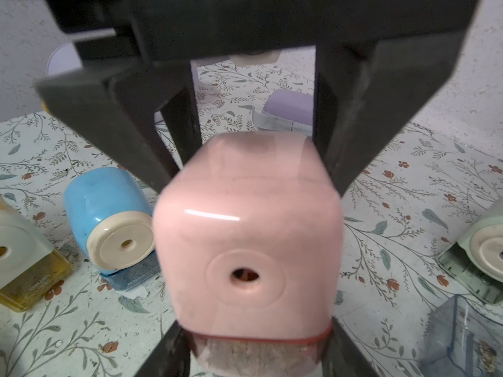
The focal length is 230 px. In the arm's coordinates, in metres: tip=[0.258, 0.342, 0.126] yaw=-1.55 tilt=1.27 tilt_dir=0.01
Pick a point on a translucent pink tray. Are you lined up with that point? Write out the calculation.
Translucent pink tray: pixel (255, 357)
Where the gripper would land if lowered straight down: (257, 334)
Error right in the image ≈ -0.001 m
Error up in the image ≈ -0.010 m
Image right, in the arm's axes = (cos(yaw), sin(yaw)) = (cos(-1.55), sin(-1.55)) = (0.021, -1.000)
Image up, in the arm's axes = (-sin(yaw), cos(yaw)) = (1.000, 0.021)
Move = error right · image right + error up · image up = -0.001 · (0.021, -1.000) + (-0.010) · (1.000, 0.021) = (-0.010, 0.001) m
Goal = tip + move = (0.258, 0.342) + (-0.010, 0.001) = (0.248, 0.343) m
Distance to move = √((-0.010)² + 0.001²) = 0.010 m
Lined up (within 0.02 m)? 0.010 < 0.02, so yes
